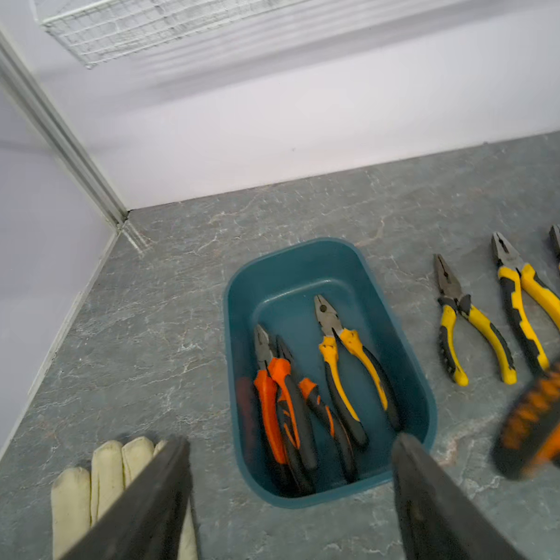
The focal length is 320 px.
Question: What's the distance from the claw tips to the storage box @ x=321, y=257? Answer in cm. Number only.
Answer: 31.4

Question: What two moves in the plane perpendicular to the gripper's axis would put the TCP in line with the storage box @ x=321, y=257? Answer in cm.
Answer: right by 4.8 / down by 7.2

